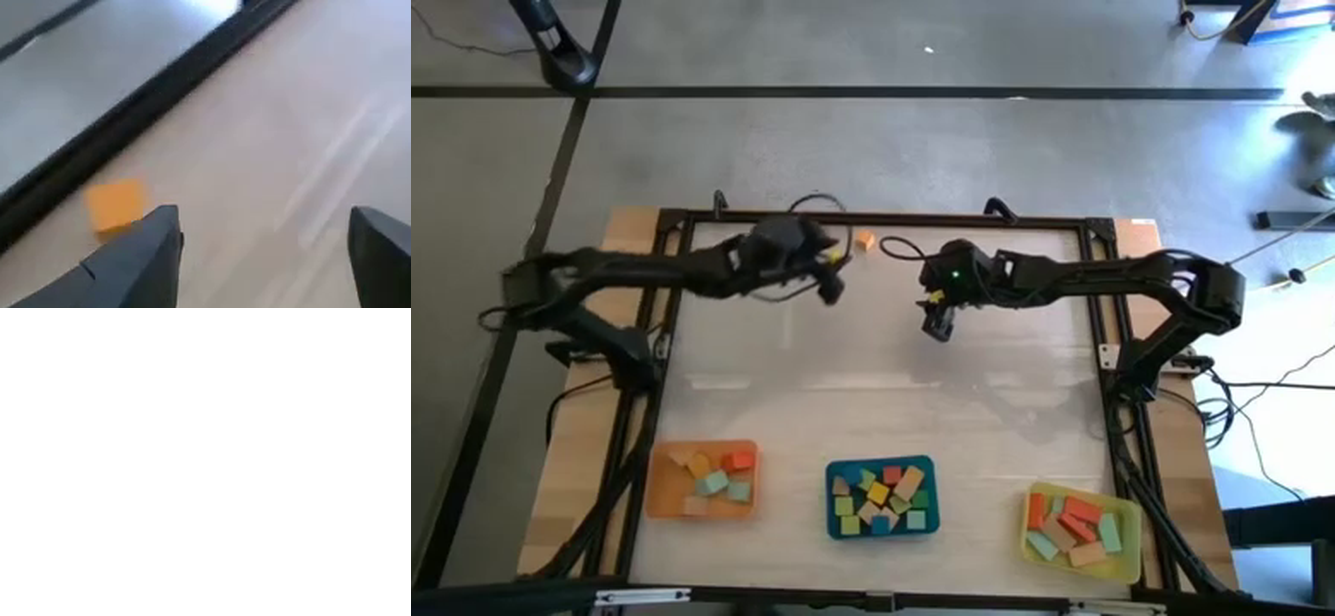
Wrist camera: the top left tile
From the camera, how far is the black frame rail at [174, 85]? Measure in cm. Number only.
35.9

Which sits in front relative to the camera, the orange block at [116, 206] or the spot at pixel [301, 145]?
orange block at [116, 206]

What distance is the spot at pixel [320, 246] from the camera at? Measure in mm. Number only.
281

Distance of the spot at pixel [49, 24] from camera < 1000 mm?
nope

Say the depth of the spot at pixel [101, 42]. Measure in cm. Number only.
189.6

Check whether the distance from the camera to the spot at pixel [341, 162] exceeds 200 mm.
yep

